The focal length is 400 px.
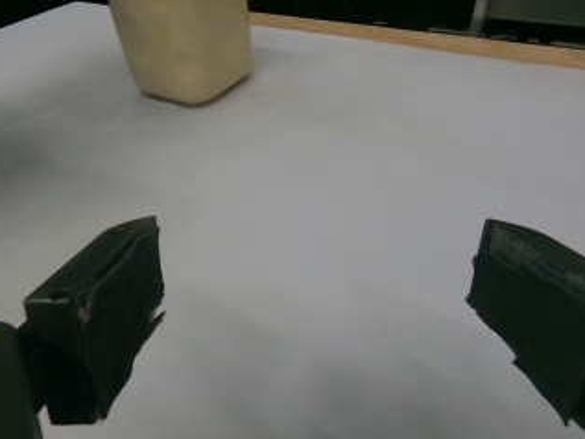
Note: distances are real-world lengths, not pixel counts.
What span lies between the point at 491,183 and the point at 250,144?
0.151 m

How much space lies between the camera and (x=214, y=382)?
154mm

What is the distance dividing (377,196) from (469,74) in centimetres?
17.6

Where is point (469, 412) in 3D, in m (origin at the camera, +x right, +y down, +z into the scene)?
(0.062, 0.068, 0.142)

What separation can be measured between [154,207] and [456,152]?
0.615 feet

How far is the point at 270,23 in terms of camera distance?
1.665 feet

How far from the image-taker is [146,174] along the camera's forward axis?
0.255 metres

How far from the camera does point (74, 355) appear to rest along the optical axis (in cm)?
6.2

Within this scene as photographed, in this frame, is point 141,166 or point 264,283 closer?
point 264,283

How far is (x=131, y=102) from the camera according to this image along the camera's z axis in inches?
13.02

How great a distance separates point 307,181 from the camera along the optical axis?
0.788 ft

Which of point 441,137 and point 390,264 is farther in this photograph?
point 441,137

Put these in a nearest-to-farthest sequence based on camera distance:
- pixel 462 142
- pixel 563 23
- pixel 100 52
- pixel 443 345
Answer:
pixel 443 345 → pixel 462 142 → pixel 100 52 → pixel 563 23

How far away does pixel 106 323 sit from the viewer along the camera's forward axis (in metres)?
0.068

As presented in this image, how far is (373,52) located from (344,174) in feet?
0.627

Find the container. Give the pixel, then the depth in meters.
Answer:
[187,45], 0.277 meters

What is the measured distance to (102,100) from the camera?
336 millimetres

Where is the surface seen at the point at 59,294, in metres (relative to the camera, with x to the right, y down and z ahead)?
(-0.036, 0.012, 0.061)
